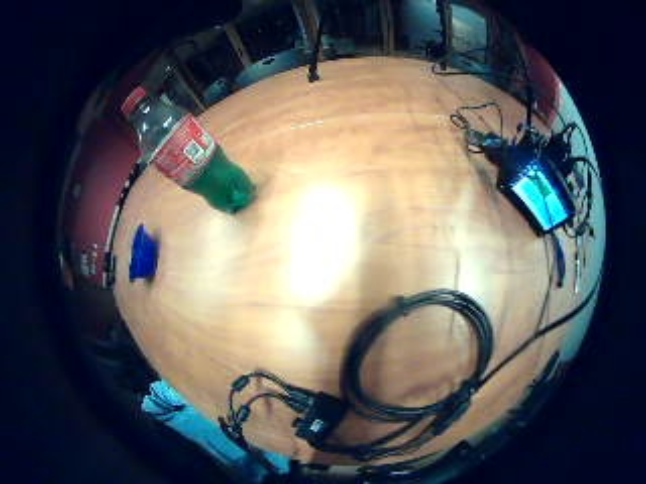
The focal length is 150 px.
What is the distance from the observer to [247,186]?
20.0 centimetres

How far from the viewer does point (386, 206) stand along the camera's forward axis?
0.17m

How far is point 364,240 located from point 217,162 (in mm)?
198

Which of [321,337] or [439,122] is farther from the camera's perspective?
[439,122]

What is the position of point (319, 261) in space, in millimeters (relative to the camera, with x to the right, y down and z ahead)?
(-9, 32, 169)

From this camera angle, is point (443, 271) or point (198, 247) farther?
point (198, 247)

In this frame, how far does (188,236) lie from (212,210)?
0.08m

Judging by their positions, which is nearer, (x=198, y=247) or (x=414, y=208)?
(x=414, y=208)

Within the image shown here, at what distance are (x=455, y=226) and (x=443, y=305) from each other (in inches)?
3.67

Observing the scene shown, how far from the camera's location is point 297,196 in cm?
20.1

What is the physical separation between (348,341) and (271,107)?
0.52 metres

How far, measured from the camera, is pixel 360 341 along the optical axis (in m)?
0.13

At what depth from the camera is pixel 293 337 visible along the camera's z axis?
0.15 metres

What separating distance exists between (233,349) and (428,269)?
0.886ft

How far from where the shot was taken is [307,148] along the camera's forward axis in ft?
0.75

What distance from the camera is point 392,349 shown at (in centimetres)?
12.5

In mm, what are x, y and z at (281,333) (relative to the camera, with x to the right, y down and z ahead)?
(-53, 117, 152)

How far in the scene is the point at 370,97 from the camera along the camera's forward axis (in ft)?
0.81

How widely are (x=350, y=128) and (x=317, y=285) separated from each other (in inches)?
9.84

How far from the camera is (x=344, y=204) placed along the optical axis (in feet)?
0.61

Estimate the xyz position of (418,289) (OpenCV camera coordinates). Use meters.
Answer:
(0.096, 0.060, 0.140)
